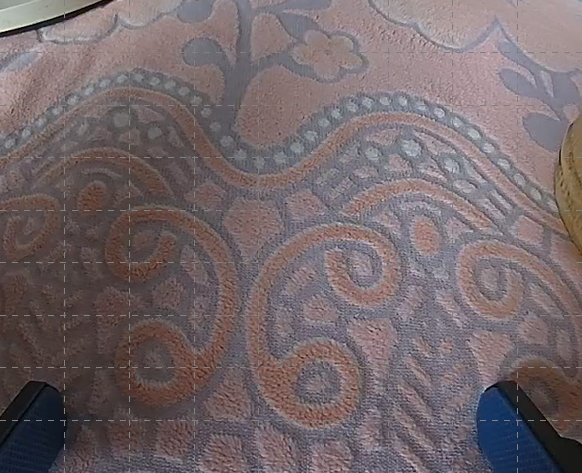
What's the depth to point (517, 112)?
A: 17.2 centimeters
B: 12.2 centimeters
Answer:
A
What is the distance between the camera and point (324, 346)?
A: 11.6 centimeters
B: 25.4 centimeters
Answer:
A
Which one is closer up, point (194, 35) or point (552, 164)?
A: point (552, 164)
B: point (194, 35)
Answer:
A
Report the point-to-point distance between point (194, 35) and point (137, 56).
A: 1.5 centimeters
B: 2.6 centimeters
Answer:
B
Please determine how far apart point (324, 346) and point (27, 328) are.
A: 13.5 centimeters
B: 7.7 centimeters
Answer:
B
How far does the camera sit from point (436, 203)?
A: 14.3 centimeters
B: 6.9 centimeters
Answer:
A
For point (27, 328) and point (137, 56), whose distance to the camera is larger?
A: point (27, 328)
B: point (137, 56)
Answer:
B
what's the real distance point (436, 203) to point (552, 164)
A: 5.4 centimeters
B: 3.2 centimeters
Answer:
A
